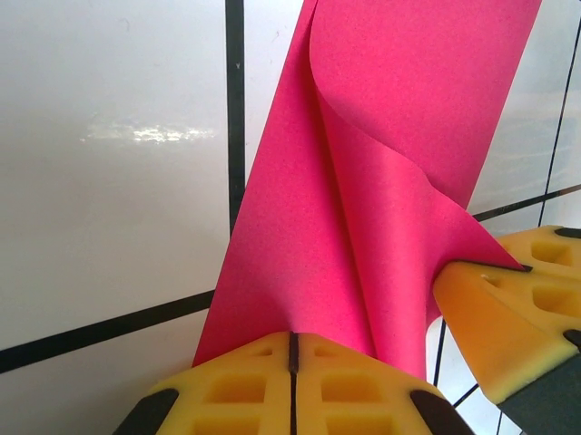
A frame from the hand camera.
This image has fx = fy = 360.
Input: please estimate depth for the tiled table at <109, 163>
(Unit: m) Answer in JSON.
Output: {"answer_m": 0.059}
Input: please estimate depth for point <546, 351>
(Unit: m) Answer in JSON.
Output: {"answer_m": 0.088}
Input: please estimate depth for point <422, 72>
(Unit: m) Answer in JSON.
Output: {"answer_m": 0.106}
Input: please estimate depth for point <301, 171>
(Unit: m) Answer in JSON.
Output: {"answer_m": 0.084}
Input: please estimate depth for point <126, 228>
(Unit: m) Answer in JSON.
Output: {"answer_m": 0.063}
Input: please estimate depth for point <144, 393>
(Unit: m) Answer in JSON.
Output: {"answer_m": 0.072}
